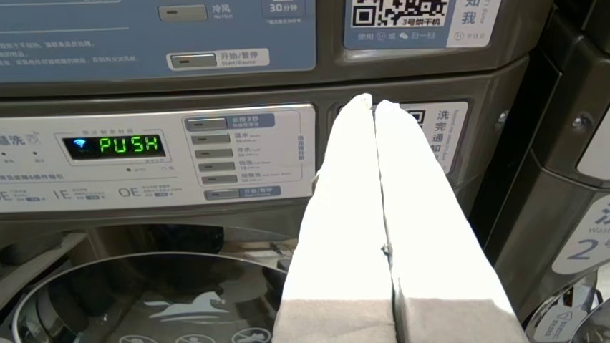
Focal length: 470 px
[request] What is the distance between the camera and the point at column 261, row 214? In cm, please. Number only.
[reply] 42.0
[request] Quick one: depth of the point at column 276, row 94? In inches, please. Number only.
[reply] 12.7
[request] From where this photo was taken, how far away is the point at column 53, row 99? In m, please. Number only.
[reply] 0.319
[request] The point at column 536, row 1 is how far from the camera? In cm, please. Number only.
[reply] 29.5
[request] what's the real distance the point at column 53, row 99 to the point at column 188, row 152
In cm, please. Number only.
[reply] 9.5
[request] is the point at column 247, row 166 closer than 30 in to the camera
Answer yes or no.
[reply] Yes.
